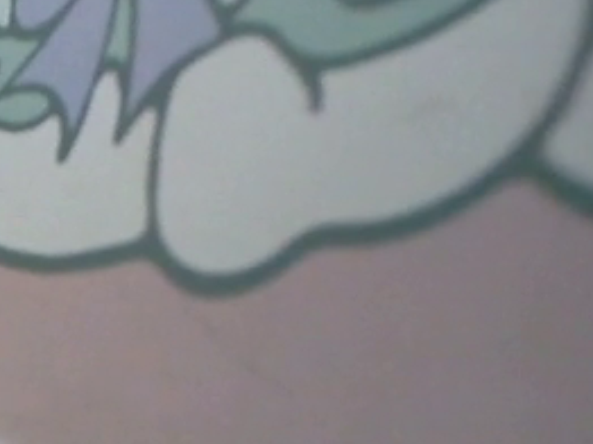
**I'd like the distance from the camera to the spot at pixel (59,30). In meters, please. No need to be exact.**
0.05 m.

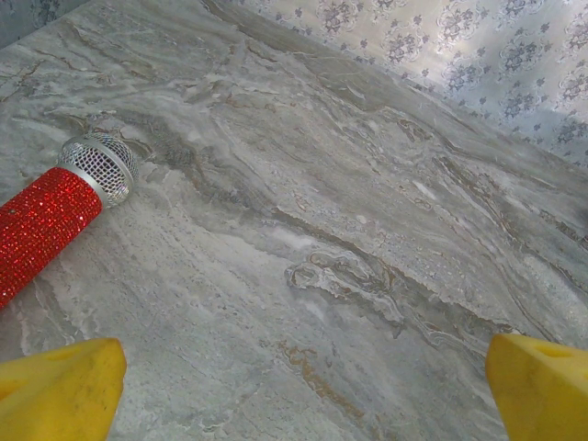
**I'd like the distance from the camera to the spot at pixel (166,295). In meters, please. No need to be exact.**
0.24 m.

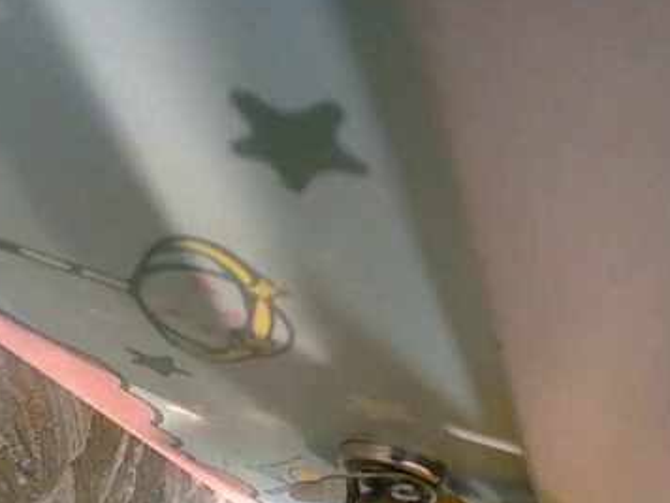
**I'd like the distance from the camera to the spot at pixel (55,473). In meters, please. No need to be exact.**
0.09 m.

